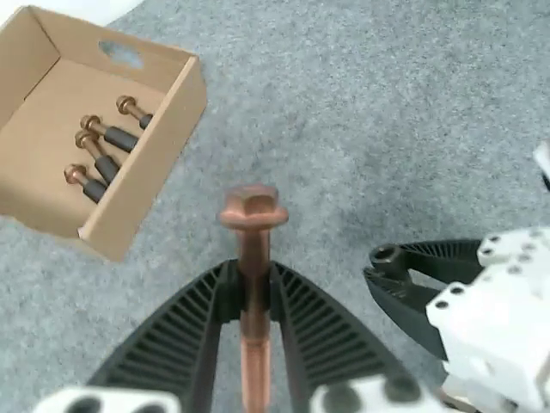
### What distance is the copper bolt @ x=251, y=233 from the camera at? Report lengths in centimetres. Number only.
11.5

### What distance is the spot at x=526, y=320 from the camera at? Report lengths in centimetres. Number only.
14.4

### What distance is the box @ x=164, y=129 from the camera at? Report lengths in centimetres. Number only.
33.6

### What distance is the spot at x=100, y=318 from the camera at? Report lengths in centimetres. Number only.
32.3

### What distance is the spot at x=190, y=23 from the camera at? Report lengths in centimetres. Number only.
46.0

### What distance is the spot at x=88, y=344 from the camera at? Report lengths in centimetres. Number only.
31.4

